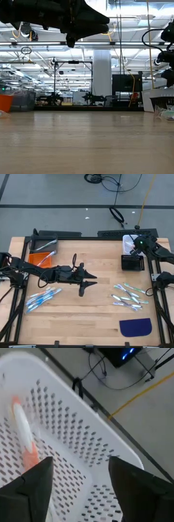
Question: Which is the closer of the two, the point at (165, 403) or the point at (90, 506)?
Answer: The point at (90, 506).

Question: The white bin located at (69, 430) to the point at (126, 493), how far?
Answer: Approximately 125 mm.

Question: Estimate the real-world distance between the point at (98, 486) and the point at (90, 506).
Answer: Approximately 30 mm.

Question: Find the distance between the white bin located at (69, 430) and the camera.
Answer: Approximately 197 mm.

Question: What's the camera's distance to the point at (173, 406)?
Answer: Approximately 2798 mm.

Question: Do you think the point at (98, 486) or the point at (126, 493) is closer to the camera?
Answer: The point at (126, 493).

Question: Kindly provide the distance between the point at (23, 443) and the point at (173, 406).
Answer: Approximately 3045 mm.

